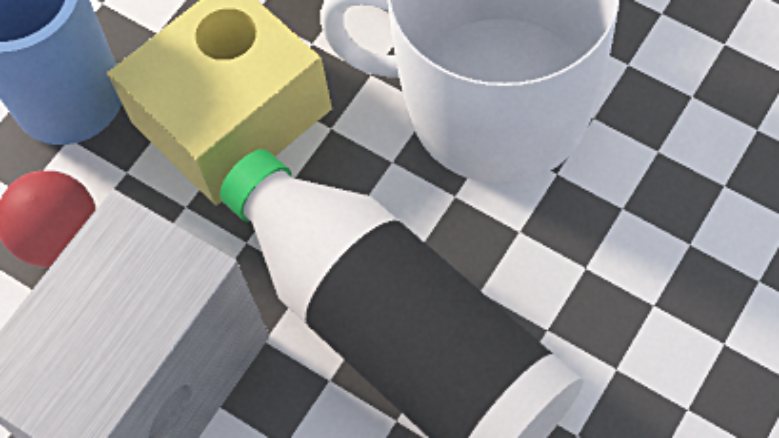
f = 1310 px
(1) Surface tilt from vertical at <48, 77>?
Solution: Roughly 2 degrees
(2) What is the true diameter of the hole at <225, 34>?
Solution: Roughly 3 cm
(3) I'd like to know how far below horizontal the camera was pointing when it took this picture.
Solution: Roughly 65 degrees
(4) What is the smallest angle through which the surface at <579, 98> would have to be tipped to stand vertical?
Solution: Roughly 2 degrees
